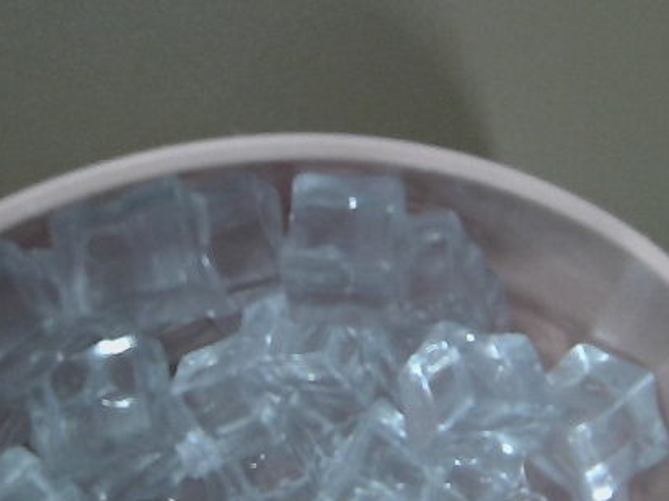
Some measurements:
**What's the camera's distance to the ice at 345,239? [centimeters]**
14.3

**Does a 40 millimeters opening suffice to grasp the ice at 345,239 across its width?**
Yes

